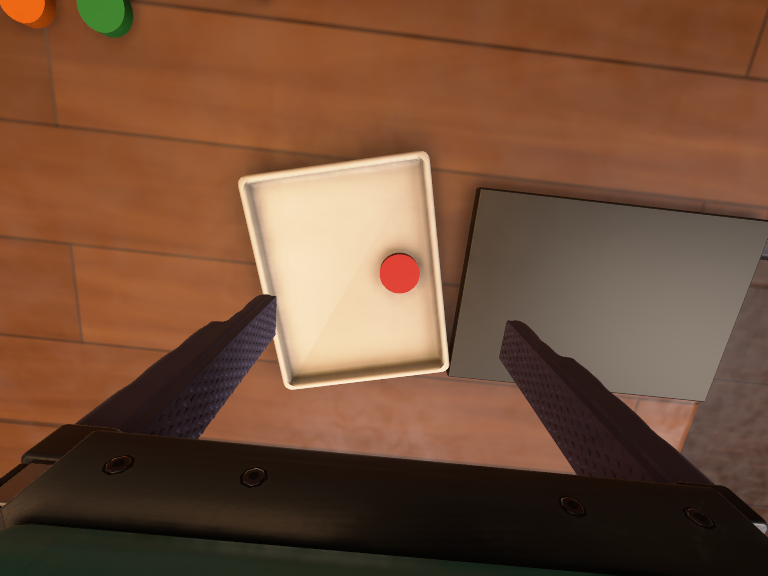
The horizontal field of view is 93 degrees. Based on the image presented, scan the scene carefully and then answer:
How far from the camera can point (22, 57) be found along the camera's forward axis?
0.30m

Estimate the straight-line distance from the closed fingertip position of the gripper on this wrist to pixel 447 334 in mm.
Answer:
164

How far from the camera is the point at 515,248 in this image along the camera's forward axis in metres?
0.32

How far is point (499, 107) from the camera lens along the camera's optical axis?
30.5 centimetres

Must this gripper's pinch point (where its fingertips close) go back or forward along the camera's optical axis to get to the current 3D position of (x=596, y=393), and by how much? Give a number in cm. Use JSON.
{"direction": "back", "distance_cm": 7.5}

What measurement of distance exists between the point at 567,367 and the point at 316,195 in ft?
0.80

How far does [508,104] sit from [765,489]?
1.84 meters

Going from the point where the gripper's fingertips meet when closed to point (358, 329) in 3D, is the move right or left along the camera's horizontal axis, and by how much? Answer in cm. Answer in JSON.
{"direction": "left", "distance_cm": 2.8}

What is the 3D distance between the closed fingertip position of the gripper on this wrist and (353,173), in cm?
16.4

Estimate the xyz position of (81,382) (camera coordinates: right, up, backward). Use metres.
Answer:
(-0.310, -0.097, -0.374)

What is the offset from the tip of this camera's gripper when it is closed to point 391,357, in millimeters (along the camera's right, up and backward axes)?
(4, -46, -152)

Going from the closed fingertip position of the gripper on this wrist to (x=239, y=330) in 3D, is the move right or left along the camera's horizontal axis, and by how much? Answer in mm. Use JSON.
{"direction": "left", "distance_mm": 64}

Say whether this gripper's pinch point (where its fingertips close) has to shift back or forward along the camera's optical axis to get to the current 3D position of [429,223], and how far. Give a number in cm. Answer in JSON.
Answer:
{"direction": "forward", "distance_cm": 10.3}

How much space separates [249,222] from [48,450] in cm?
25.1

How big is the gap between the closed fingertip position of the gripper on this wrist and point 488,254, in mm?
156

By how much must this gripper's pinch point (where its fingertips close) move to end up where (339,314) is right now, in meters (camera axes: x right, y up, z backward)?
(-0.046, -0.003, -0.140)

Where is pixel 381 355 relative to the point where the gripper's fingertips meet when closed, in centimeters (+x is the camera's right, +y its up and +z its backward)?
(-0.6, -4.4, -15.1)

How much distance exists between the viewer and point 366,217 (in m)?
0.32

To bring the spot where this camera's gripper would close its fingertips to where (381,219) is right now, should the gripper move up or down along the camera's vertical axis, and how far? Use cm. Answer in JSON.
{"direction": "up", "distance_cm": 8.3}

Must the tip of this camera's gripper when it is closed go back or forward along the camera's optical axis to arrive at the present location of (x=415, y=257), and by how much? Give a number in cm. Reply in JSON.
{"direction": "forward", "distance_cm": 12.5}
